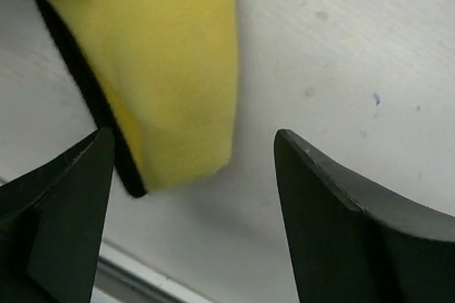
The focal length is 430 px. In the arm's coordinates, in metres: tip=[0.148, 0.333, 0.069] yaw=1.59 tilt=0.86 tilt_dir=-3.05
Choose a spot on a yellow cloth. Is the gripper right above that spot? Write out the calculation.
Yellow cloth: at (151, 21)
Going straight down, the gripper lands at: (198, 130)
Gap right in the picture ≈ -0.019 m
Gap up in the picture ≈ 0.044 m
Picture right, in the arm's axes = (cos(yaw), sin(yaw)) = (cos(1.59), sin(1.59)) = (-0.019, 1.000)
Picture up, in the arm's axes = (-sin(yaw), cos(yaw)) = (-1.000, -0.019)
Move = gap right * picture right + gap up * picture up = -0.019 * (-0.019, 1.000) + 0.044 * (-1.000, -0.019) = (-0.044, -0.020) m
Target = tip + move = (0.148, 0.333) + (-0.044, -0.020) = (0.104, 0.313) m
Length of the move = sqrt((-0.044)^2 + (-0.020)^2) = 0.048 m
Lined up (within 0.02 m)? 0.048 >= 0.02, so no
